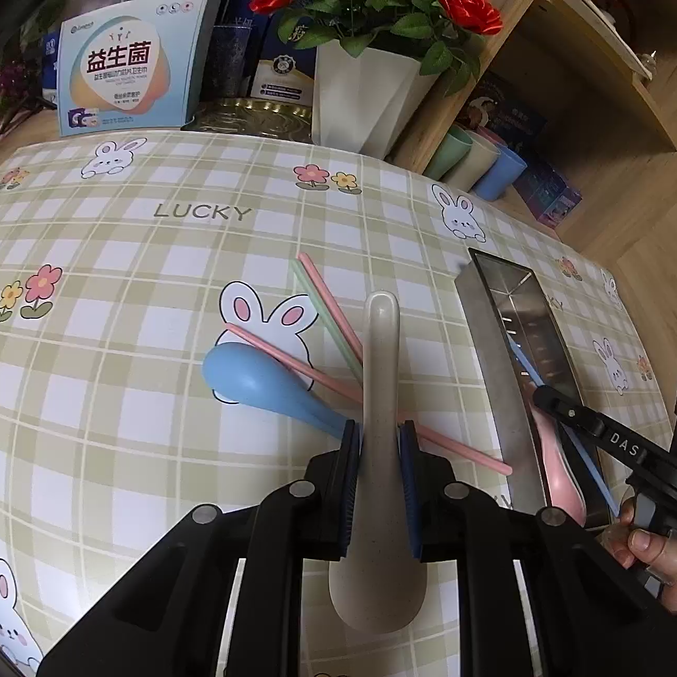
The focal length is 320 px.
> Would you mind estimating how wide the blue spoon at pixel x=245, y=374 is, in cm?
2.7 centimeters
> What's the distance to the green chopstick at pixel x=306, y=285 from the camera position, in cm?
24.0 centimeters
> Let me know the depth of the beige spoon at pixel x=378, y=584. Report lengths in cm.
9.1 centimeters
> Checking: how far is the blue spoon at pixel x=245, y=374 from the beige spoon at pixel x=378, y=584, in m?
0.130 meters
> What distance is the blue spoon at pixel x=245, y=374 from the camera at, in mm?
172 millimeters
